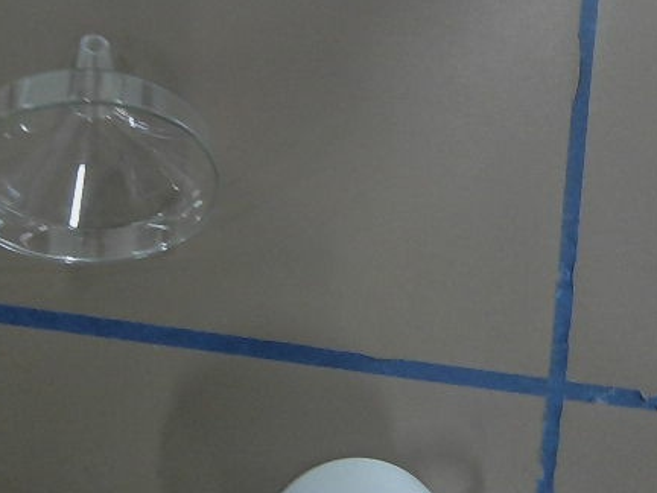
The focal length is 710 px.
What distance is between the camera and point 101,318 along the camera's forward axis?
35.5 centimetres

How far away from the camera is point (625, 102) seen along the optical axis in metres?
0.397

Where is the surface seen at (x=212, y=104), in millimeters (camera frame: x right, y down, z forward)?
(-62, -75, 368)

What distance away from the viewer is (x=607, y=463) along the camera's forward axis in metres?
0.384

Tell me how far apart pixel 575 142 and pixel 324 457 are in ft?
0.709

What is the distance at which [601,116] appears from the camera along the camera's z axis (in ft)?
1.294

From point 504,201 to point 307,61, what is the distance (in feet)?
0.426

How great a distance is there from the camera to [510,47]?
39.0 cm

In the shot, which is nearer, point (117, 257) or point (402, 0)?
point (117, 257)

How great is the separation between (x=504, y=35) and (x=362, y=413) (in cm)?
21.9

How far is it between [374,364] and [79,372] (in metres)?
0.150

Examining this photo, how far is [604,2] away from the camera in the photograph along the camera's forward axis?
39.9 cm

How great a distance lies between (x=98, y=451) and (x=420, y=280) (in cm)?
18.5

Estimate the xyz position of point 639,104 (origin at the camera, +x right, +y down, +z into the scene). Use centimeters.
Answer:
(17.3, -7.9, 39.8)

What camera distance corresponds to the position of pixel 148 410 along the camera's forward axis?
356 millimetres

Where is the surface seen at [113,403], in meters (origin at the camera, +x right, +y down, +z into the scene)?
(-0.108, 0.079, 0.354)

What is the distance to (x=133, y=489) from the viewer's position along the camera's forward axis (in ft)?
1.157

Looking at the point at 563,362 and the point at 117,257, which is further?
the point at 563,362

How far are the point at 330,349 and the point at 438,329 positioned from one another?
0.058 m

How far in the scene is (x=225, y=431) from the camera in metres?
0.360
